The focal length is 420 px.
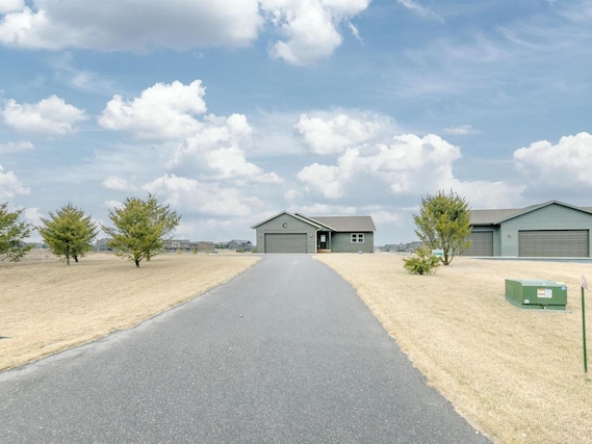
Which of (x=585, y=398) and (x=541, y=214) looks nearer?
(x=585, y=398)

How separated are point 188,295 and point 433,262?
520 inches

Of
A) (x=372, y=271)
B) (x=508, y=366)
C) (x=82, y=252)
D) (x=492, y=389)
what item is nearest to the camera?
(x=492, y=389)

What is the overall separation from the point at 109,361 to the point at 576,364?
8.77 metres

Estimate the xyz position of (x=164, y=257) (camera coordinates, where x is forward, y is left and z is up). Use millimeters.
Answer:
(42505, 13362, -3617)

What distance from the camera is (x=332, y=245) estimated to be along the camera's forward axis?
50416 mm

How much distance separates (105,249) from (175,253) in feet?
62.1

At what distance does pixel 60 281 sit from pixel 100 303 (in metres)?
10.1

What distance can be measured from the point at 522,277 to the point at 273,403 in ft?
61.8

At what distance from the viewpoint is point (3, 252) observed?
1262 inches

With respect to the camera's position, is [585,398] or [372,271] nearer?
[585,398]

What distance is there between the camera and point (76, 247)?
106ft

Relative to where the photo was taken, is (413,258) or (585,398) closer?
(585,398)

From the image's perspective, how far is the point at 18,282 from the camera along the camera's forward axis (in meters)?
24.3

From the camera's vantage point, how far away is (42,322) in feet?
37.2

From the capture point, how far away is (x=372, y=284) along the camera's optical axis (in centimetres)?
1606

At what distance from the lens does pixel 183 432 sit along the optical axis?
4354mm

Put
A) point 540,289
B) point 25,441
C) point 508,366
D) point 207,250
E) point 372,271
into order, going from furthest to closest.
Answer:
point 207,250, point 372,271, point 540,289, point 508,366, point 25,441

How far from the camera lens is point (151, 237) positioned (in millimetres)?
25427

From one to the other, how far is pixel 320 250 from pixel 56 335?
41411 millimetres

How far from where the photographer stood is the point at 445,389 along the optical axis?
564cm

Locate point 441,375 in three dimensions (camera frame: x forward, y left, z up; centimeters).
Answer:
(615, -212, -224)

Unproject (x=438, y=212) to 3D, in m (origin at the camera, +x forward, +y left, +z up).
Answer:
(27.55, -9.27, 0.60)
